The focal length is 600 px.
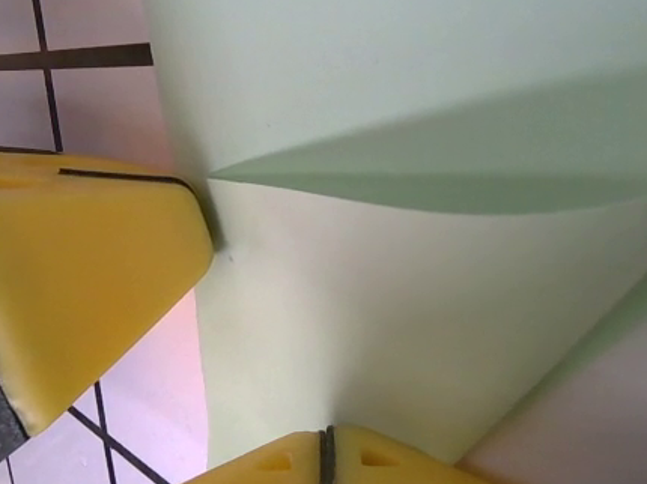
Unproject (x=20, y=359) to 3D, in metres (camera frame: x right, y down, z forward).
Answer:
(-0.041, 0.016, 0.078)

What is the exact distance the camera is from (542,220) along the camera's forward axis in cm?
6.3

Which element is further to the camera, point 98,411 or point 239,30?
point 98,411

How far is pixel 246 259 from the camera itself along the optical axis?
100 mm

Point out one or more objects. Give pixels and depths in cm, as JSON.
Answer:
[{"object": "paper", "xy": [437, 74], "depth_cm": 6.8}]

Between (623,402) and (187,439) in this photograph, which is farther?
(187,439)

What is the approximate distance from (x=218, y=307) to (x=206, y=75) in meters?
0.041

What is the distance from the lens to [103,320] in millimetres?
86

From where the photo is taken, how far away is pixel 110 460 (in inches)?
6.51

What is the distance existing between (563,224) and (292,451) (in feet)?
0.153

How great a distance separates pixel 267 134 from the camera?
9.0 centimetres

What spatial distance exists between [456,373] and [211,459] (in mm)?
71

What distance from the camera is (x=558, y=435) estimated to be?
0.068m

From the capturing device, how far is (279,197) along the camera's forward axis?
90 millimetres

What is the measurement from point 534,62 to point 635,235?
0.065ft

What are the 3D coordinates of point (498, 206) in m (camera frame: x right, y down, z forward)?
(0.020, -0.004, 0.067)

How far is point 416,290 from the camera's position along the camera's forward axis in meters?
0.077

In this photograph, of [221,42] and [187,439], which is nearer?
[221,42]
